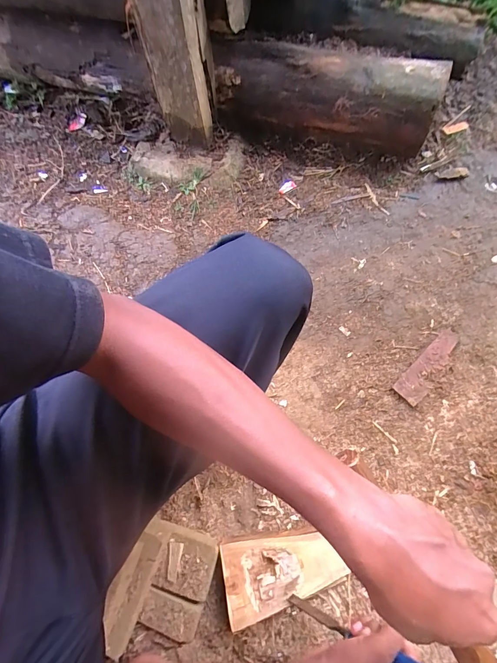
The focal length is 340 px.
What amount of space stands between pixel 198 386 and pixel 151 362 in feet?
0.119

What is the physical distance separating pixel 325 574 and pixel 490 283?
2.163ft

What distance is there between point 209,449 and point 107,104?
1.152 m

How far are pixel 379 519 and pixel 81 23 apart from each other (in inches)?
45.95

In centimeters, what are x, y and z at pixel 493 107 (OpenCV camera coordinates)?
(73.4, -67.2, 102.3)

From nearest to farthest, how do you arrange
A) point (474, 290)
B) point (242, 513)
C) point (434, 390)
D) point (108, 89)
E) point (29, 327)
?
point (29, 327), point (242, 513), point (434, 390), point (474, 290), point (108, 89)

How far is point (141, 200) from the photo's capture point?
88.2 centimetres

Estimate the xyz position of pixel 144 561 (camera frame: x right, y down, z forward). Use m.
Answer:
(-0.149, 0.328, 0.486)

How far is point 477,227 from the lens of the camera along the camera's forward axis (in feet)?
2.771

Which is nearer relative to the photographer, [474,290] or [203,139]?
[474,290]

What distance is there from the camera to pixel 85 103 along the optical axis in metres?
1.017

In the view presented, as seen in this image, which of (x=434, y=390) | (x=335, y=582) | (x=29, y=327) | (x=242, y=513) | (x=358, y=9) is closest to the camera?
(x=29, y=327)

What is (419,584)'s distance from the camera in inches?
7.90

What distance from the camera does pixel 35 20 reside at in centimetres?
90.8

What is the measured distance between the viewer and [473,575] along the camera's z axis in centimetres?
22.1

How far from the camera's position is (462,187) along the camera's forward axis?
35.46 inches

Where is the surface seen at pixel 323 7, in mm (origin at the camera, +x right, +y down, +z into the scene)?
(190, -827, 871)

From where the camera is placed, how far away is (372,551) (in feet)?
0.661

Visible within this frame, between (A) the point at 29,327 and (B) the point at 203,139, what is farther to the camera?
(B) the point at 203,139

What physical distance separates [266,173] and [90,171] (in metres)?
0.478

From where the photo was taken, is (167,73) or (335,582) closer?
(335,582)

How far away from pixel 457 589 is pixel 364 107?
91.3 cm

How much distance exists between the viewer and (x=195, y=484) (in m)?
0.593
